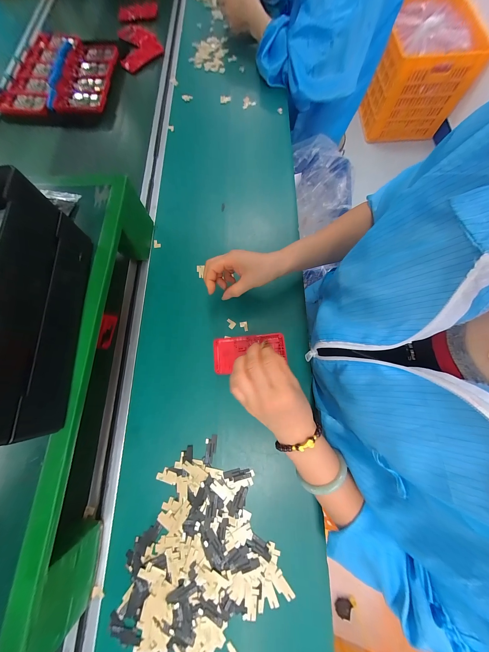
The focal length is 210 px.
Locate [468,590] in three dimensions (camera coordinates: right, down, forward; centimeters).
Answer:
(15.4, 18.1, 14.5)

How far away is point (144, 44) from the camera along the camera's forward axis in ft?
2.091

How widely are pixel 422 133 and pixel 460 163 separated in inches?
73.63

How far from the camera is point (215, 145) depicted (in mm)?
604

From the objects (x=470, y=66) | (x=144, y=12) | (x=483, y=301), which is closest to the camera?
(x=483, y=301)

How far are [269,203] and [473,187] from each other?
75.4 centimetres

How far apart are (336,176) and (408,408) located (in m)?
0.747

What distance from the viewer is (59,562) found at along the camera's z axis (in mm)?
233

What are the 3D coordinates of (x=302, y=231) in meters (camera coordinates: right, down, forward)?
(0.191, -0.310, 0.699)

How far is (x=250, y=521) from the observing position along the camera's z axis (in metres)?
0.302

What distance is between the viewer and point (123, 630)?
26.7 centimetres

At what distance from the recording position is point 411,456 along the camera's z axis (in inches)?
7.20

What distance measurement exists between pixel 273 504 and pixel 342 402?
19.5 centimetres

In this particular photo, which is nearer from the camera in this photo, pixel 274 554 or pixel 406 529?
pixel 406 529

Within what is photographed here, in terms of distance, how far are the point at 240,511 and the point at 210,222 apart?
85.7 cm

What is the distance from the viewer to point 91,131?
570 millimetres

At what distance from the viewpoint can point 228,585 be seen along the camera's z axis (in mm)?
279

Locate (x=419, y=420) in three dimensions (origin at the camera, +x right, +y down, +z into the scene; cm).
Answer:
(14.7, 7.9, 17.8)

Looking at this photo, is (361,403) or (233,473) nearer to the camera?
(361,403)

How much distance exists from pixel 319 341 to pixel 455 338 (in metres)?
0.115

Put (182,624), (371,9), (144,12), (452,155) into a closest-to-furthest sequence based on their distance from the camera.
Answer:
(452,155), (182,624), (371,9), (144,12)

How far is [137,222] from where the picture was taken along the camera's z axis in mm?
388

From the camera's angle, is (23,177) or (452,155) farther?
(23,177)
